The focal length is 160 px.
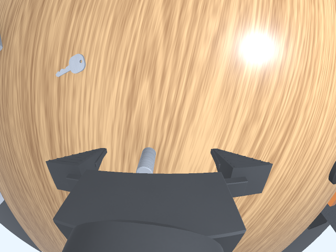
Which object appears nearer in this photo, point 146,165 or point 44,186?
point 146,165

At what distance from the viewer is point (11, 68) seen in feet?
0.513

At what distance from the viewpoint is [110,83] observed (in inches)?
6.73

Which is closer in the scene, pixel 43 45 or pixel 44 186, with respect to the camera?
pixel 43 45

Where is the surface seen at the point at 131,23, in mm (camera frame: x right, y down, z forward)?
(-42, -115, 147)

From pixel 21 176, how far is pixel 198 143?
393 mm

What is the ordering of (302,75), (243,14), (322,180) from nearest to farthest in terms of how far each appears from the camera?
(243,14), (302,75), (322,180)

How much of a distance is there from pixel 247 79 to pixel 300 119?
0.119 meters

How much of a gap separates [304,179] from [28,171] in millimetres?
579

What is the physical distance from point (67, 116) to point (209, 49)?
0.201 meters

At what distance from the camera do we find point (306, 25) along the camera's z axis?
0.131m

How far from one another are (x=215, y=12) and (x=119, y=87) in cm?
14.3

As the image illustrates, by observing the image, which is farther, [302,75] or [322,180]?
[322,180]

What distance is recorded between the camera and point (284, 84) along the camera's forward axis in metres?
0.166

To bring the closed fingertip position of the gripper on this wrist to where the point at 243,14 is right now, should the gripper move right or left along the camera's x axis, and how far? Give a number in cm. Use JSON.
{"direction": "right", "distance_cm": 10.0}

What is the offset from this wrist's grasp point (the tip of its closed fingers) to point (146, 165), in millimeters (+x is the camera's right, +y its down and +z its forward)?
(-13, 18, 19)

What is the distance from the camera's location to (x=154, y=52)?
0.522ft

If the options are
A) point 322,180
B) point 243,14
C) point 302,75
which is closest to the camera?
point 243,14

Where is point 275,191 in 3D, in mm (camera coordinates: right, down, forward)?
(205, 125, 231)

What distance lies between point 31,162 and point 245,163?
0.344 m

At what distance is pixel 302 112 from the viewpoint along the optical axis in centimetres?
17.8

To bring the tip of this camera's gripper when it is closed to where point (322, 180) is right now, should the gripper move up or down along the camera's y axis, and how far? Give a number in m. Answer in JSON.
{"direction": "down", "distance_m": 0.110}

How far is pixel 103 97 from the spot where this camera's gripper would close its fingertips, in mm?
97

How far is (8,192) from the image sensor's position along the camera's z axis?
272 millimetres

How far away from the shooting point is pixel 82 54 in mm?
158

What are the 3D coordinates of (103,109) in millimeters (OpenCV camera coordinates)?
(-80, -20, 182)

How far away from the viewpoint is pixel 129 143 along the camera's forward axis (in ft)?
0.647
